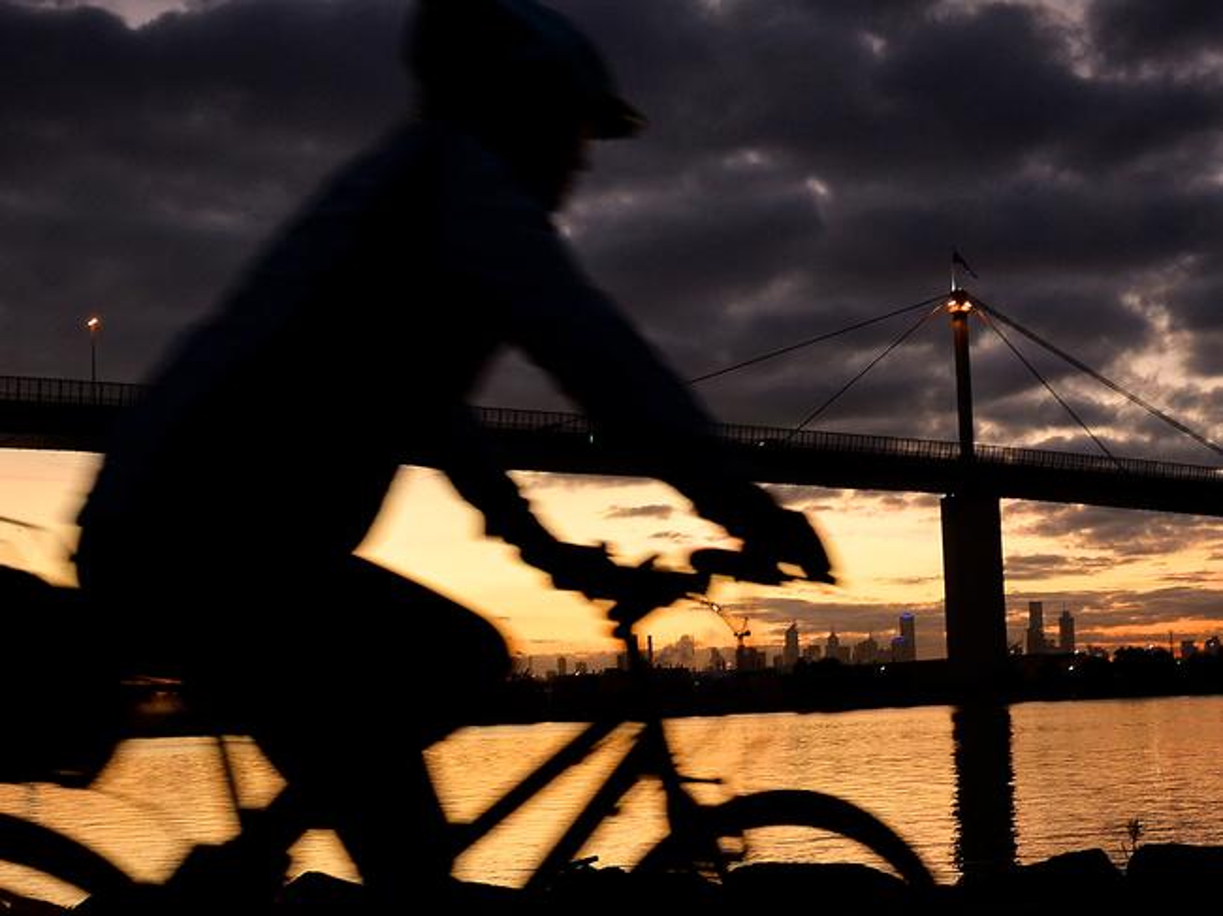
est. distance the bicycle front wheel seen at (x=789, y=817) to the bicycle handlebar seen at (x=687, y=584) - 0.68 m
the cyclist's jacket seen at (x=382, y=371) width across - 0.51 m
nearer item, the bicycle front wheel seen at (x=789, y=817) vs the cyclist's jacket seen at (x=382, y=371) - The cyclist's jacket
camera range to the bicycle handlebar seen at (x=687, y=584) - 3.28 m
